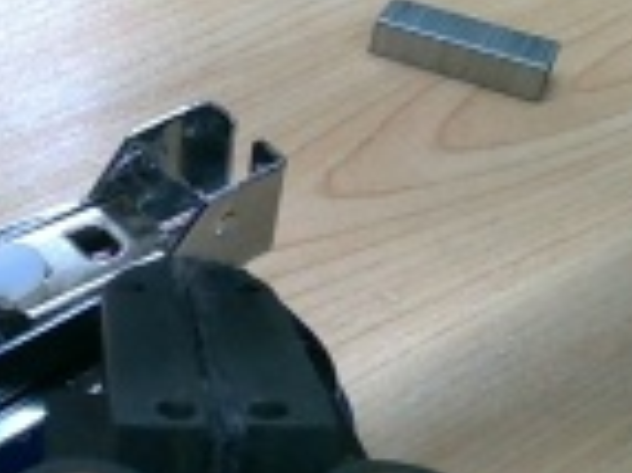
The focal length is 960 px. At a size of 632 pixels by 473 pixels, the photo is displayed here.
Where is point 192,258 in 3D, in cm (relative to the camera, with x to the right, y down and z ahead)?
(-1.3, 0.2, 10.0)

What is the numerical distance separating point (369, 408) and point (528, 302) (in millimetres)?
37

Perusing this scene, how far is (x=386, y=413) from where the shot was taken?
138 mm

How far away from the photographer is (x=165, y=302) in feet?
0.299

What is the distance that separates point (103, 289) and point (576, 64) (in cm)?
15.6

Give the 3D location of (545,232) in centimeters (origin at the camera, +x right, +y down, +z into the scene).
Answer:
(3.7, 0.0, 17.6)

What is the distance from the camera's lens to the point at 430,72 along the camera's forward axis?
0.696 ft

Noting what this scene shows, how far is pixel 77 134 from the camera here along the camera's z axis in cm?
17.7

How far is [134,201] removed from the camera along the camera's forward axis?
0.328ft

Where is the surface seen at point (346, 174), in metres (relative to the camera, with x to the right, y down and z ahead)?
(0.005, -0.011, 0.180)

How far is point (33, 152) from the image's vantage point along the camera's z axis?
6.72 inches

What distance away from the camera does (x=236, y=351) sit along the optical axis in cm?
8.5

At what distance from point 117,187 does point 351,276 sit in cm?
6.6

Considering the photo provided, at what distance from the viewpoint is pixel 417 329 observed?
15.3 cm

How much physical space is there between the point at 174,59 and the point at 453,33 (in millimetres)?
57

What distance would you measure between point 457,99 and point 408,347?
72mm

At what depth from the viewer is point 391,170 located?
0.183 metres
